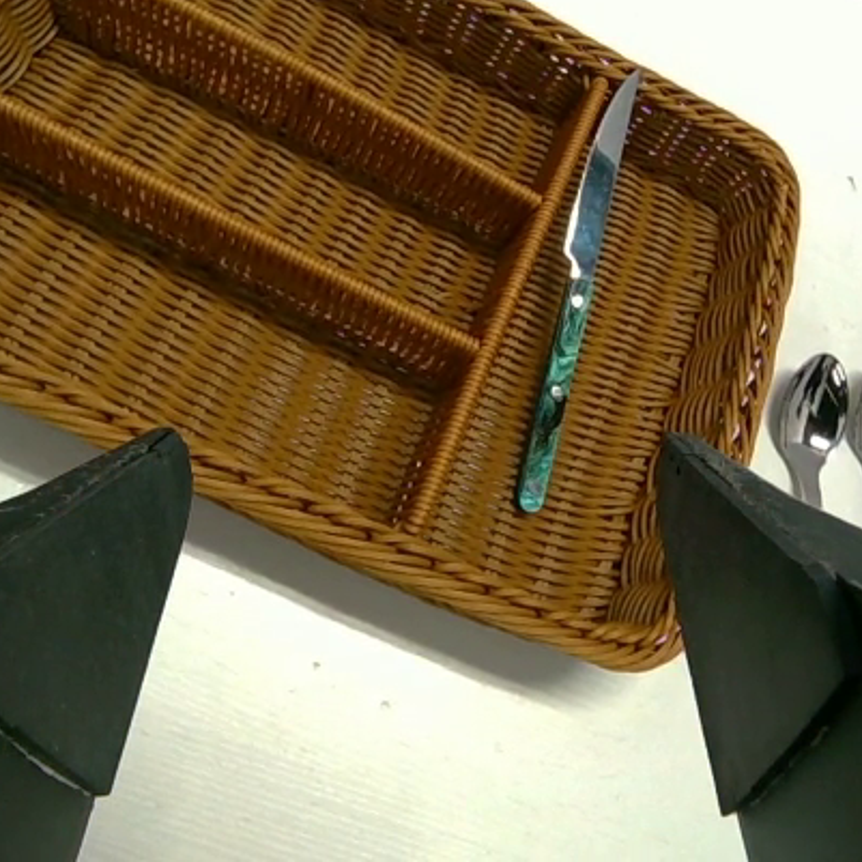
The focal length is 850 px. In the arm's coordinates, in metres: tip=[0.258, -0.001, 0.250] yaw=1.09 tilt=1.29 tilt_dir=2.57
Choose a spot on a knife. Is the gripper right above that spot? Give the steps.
Knife: at (602, 162)
Where the gripper would land: (269, 597)
Error right in the image ≈ 0.142 m
Error up in the image ≈ 0.212 m
Image right, in the arm's axes = (cos(yaw), sin(yaw)) = (cos(1.09), sin(1.09)) = (0.462, 0.887)
Image up, in the arm's axes = (-sin(yaw), cos(yaw)) = (-0.887, 0.462)
Move = error right · image right + error up · image up = 0.142 · (0.462, 0.887) + 0.212 · (-0.887, 0.462) = (-0.122, 0.224) m
Goal = tip + move = (0.258, -0.001) + (-0.122, 0.224) = (0.136, 0.223) m
Length of the move = √((-0.122)² + 0.224²) = 0.255 m
Lined up (within 0.02 m)? 0.255 ≥ 0.02, so no
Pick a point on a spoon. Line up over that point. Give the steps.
Spoon: at (817, 394)
Where the gripper would land: (269, 597)
Error right in the image ≈ 0.278 m
Error up in the image ≈ 0.111 m
Image right, in the arm's axes = (cos(yaw), sin(yaw)) = (cos(1.09), sin(1.09)) = (0.462, 0.887)
Image up, in the arm's axes = (-sin(yaw), cos(yaw)) = (-0.887, 0.462)
Move = error right · image right + error up · image up = 0.278 · (0.462, 0.887) + 0.111 · (-0.887, 0.462) = (0.030, 0.298) m
Goal = tip + move = (0.258, -0.001) + (0.030, 0.298) = (0.288, 0.297) m
Length of the move = √(0.030² + 0.298²) = 0.300 m
Lined up to begin with (within 0.02 m)? 0.300 ≥ 0.02, so no
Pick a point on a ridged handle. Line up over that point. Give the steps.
Ridged handle: at (544, 433)
Where the gripper would land: (269, 597)
Error right in the image ≈ 0.120 m
Error up in the image ≈ 0.077 m
Image right, in the arm's axes = (cos(yaw), sin(yaw)) = (cos(1.09), sin(1.09)) = (0.462, 0.887)
Image up, in the arm's axes = (-sin(yaw), cos(yaw)) = (-0.887, 0.462)
Move = error right · image right + error up · image up = 0.120 · (0.462, 0.887) + 0.077 · (-0.887, 0.462) = (-0.013, 0.142) m
Goal = tip + move = (0.258, -0.001) + (-0.013, 0.142) = (0.245, 0.141) m
Length of the move = √((-0.013)² + 0.142²) = 0.143 m
Lined up to begin with (within 0.02 m)? 0.143 ≥ 0.02, so no
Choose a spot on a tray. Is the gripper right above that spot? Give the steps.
Tray: at (220, 168)
Where the gripper would land: (269, 597)
Error right in the image ≈ -0.043 m
Error up in the image ≈ 0.201 m
Image right, in the arm's axes = (cos(yaw), sin(yaw)) = (cos(1.09), sin(1.09)) = (0.462, 0.887)
Image up, in the arm's axes = (-sin(yaw), cos(yaw)) = (-0.887, 0.462)
Move = error right · image right + error up · image up = -0.043 · (0.462, 0.887) + 0.201 · (-0.887, 0.462) = (-0.198, 0.055) m
Goal = tip + move = (0.258, -0.001) + (-0.198, 0.055) = (0.060, 0.054) m
Length of the move = √((-0.198)² + 0.055²) = 0.205 m
Lined up (within 0.02 m)? 0.205 ≥ 0.02, so no
